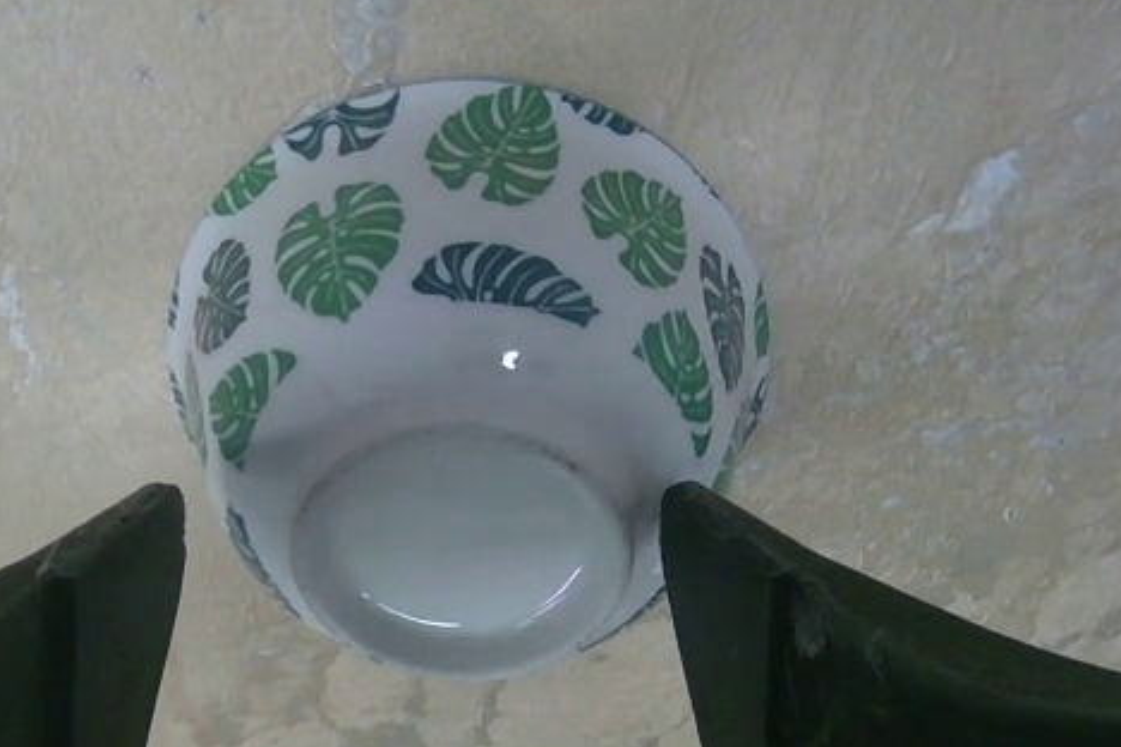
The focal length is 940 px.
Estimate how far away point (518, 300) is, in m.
0.140
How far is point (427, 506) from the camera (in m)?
0.147
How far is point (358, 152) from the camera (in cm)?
15.8
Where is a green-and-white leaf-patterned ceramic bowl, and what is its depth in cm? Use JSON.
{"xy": [468, 314], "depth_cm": 14.0}
